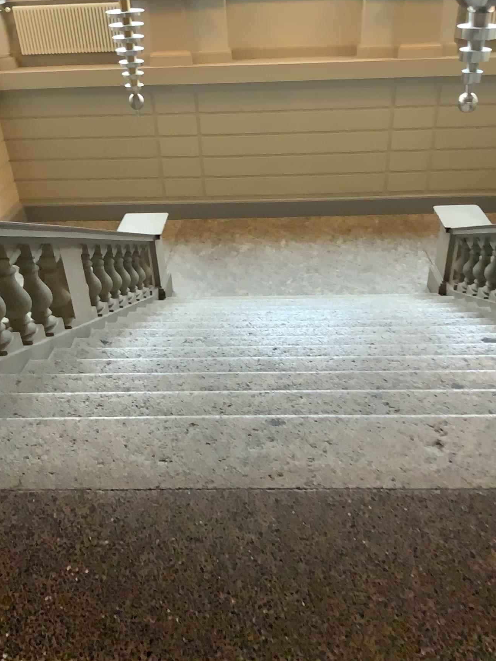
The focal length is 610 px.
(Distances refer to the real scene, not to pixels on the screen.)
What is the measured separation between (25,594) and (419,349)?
2.50 metres

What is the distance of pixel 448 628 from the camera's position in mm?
1485

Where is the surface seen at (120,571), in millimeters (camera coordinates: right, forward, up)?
(-345, 1655, -651)

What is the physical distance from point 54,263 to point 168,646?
2.83m

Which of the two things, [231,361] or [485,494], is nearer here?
[485,494]

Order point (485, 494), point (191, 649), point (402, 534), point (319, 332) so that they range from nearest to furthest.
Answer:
point (191, 649), point (402, 534), point (485, 494), point (319, 332)

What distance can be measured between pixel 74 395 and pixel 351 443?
1.28 meters

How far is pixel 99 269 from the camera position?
4.88 m

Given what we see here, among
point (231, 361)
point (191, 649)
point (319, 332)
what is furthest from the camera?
point (319, 332)

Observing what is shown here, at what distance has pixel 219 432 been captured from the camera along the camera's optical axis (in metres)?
2.23

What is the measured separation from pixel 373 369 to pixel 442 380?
1.23 ft

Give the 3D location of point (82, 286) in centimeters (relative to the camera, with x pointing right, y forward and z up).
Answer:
(-112, 412, 30)

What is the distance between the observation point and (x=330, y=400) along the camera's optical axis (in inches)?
99.5

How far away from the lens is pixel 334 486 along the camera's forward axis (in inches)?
74.2

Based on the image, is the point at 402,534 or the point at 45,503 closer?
the point at 402,534

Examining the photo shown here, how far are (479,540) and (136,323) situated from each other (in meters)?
3.10

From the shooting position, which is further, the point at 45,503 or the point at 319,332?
the point at 319,332

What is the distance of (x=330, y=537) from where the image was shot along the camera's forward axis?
1.72m

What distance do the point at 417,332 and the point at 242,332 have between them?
3.78ft

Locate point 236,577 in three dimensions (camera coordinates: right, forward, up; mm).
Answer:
(-29, 1628, -656)

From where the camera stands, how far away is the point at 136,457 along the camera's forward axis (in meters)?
2.03

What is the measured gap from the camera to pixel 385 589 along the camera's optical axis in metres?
1.58

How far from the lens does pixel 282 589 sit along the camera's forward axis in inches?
62.7
